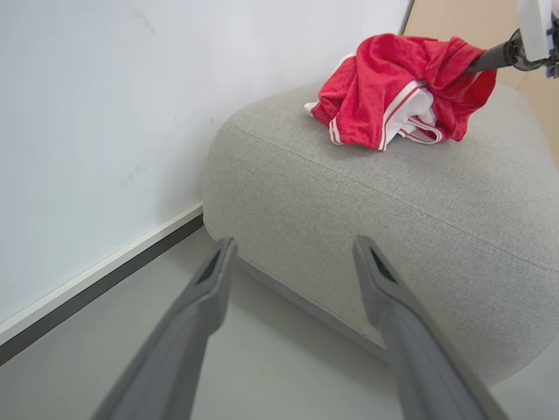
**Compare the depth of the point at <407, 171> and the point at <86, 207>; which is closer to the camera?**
the point at <407, 171>

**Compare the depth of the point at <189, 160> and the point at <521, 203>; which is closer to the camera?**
the point at <521, 203>

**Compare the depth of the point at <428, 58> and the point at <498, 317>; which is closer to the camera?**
the point at <498, 317>

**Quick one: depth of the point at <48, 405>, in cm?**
about 38.5 centimeters

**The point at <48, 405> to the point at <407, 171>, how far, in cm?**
about 59.8 centimeters

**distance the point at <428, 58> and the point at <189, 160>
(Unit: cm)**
about 45.4 centimeters

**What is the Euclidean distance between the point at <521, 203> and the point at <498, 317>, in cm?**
about 14.5 centimeters

